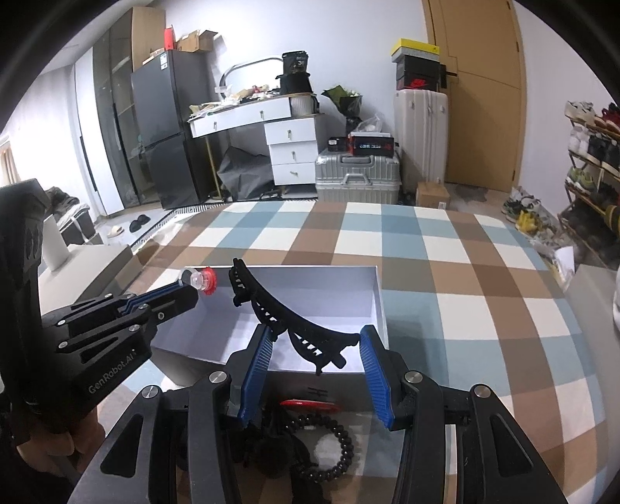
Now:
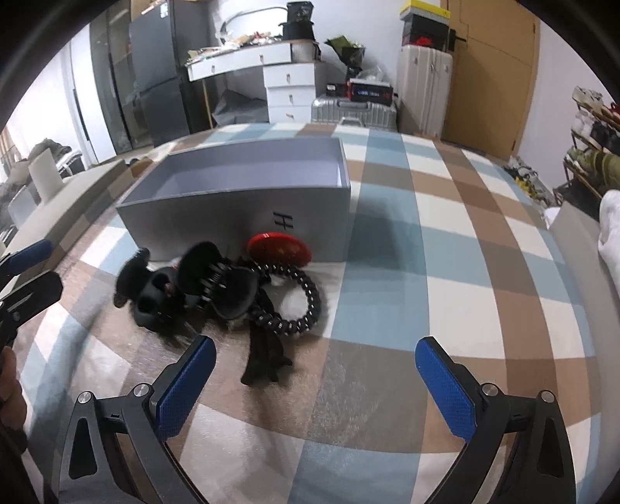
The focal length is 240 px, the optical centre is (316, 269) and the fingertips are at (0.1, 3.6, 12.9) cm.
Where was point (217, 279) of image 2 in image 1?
[258, 450]
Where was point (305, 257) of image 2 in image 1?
[337, 410]
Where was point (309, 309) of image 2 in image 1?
[343, 455]
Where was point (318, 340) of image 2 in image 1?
[352, 478]
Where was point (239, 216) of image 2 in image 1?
[273, 381]
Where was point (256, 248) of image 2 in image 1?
[291, 408]
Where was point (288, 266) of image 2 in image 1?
[320, 417]
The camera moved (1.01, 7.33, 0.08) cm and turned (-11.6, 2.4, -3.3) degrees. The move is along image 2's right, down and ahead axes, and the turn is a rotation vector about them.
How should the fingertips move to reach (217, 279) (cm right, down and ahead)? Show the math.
Same point in image 1: (258, 450)
Lens distortion: too large to triangulate
Depth ≈ 12.3 cm
Right of the camera ≈ -5.4 cm
Down from the camera ≈ 0.6 cm
Offset = (right, down, depth) − fingertips = (-5.4, 0.6, 12.3) − (0.1, 3.6, 12.9) = (-5.5, -3.0, -0.6) cm
Between the fingers? no
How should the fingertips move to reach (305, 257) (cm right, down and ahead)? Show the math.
Same point in image 1: (337, 410)
Lens distortion: too large to triangulate
Depth ≈ 15.9 cm
Right of the camera = (x − centre x) × depth / focal length = (305 − 316) × 15.9 / 240 = -0.7 cm
Down from the camera = (y − centre y) × depth / focal length = (257 − 269) × 15.9 / 240 = -0.8 cm
Offset = (right, down, depth) − fingertips = (-0.7, -0.8, 15.9) − (0.1, 3.6, 12.9) = (-0.8, -4.4, 3.0) cm
Between the fingers? no
